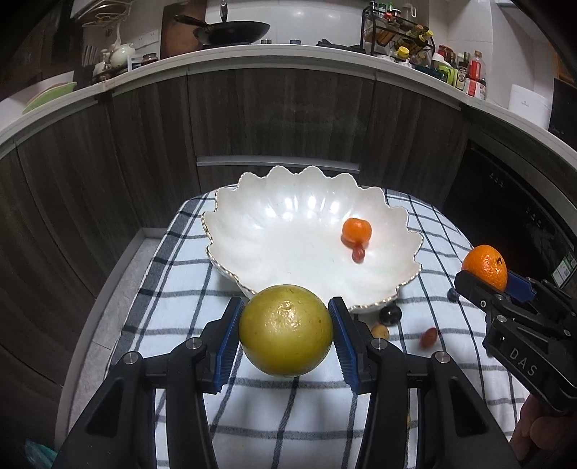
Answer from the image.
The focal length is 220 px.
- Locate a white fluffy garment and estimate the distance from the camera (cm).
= no white fluffy garment in view
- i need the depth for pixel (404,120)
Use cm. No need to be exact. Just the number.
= 58
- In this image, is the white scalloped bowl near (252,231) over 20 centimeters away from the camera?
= yes
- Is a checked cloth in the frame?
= yes
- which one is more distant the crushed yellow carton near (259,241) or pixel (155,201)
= no crushed yellow carton in view
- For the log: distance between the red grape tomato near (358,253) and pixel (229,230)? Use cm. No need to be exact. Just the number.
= 18
